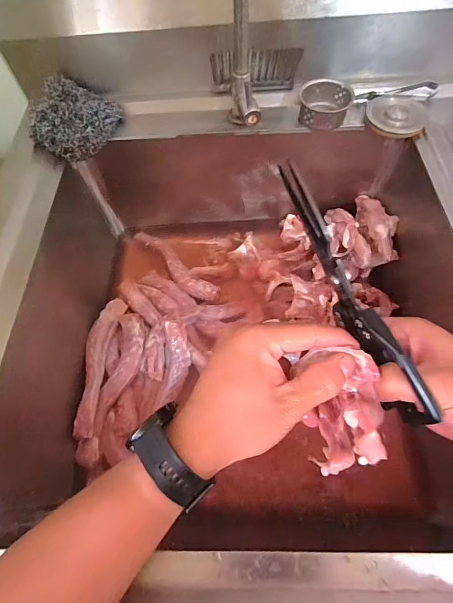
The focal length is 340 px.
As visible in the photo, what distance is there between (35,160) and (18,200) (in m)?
0.073

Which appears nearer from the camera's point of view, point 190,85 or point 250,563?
point 250,563

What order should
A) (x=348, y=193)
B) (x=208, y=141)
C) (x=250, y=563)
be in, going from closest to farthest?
(x=250, y=563) < (x=348, y=193) < (x=208, y=141)

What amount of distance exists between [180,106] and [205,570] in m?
0.589

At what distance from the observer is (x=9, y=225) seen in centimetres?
42.0

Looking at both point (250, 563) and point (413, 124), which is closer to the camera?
point (250, 563)

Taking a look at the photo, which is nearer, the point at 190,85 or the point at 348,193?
the point at 190,85

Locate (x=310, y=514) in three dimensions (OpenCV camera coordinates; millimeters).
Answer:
(111, 283, 465)

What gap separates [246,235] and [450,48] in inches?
17.35

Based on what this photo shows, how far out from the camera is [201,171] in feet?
2.309

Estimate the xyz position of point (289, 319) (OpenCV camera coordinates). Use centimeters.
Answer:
(10.3, 2.8, 56.3)

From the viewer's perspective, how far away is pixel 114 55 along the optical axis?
50.0cm

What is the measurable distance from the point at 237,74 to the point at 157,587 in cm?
53.8

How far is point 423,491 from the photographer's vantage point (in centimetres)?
45.7

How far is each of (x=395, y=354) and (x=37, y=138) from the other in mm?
514

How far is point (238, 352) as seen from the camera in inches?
9.16

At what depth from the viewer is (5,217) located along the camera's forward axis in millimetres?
424

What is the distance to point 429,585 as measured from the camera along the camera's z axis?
255 mm

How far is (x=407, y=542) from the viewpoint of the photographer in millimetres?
443

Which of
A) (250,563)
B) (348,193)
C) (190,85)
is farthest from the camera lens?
(348,193)

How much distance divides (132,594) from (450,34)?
0.806 metres

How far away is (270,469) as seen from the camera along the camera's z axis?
480mm

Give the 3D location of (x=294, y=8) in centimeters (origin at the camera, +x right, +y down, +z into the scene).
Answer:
(9.3, -40.1, 44.8)
